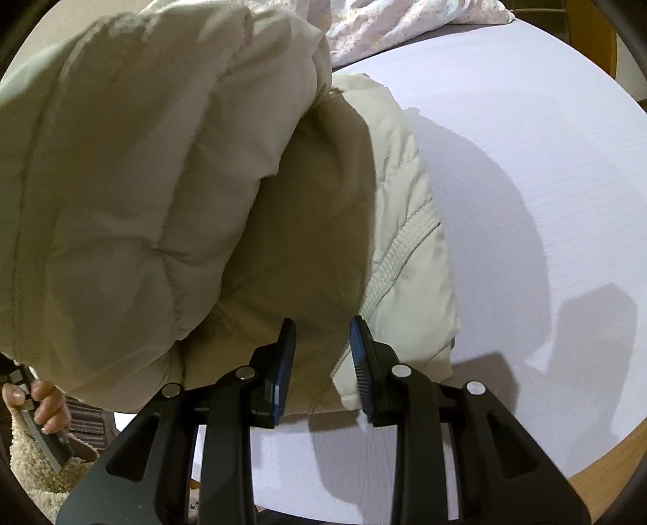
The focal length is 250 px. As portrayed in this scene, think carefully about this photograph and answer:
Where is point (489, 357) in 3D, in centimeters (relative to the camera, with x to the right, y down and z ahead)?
(9.6, 5.5, 11.2)

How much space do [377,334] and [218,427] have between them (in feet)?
0.351

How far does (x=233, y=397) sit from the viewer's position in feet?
0.207

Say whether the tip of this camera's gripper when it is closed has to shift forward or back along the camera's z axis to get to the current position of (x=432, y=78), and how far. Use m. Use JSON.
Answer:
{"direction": "forward", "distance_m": 0.069}

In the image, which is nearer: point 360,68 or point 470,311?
point 470,311

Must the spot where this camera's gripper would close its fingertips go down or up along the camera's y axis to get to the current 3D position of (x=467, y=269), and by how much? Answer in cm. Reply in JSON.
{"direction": "up", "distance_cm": 3.2}

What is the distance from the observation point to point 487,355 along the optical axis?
0.113m

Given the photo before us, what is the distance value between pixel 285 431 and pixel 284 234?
0.495 feet

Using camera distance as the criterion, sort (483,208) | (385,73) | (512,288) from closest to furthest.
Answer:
(512,288), (483,208), (385,73)

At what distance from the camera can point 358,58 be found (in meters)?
0.270

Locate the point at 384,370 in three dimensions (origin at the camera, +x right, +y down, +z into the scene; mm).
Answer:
(21, 37, 78)

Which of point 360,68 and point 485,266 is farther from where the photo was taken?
point 360,68

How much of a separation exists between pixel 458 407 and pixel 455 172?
16.1 cm

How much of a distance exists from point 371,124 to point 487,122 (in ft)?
0.367

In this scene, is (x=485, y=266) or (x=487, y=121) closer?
(x=485, y=266)

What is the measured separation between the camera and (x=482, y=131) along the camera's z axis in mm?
154

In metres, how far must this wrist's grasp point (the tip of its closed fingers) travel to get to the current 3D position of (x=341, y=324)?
0.015

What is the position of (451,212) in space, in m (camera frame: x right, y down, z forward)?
(0.089, -0.034, 0.153)

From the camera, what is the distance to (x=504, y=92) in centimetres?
14.9

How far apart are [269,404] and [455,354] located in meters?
0.112

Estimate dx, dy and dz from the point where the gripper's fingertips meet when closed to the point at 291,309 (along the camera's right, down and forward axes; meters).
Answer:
(-0.019, -0.009, 0.012)

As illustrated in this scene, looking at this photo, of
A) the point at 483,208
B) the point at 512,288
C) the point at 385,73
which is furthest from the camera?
the point at 385,73

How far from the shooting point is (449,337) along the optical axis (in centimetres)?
12.3

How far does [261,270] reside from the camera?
0.148 meters

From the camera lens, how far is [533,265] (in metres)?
0.112

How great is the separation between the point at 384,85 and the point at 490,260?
9.09 inches

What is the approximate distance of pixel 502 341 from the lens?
0.111 m
